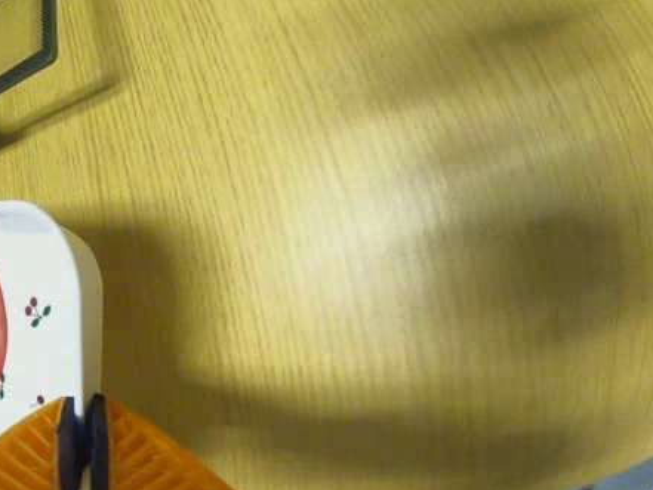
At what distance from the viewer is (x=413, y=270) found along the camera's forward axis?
190 millimetres

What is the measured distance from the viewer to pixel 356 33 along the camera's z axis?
0.190 metres

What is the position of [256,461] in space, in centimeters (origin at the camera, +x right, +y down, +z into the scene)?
(-2.1, 11.6, 20.5)

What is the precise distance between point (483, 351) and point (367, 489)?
8.5 cm

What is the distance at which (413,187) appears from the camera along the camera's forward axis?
0.189 meters

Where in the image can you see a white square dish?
(40, 259)

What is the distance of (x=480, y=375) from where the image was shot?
0.603ft

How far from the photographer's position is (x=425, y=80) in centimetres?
18.6

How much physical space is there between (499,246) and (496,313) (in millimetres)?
29

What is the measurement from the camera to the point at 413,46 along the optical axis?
186mm

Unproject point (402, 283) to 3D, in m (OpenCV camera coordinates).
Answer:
(0.032, 0.017, 0.191)

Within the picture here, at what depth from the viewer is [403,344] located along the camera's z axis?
191 millimetres

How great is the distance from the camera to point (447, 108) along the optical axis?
0.185 metres
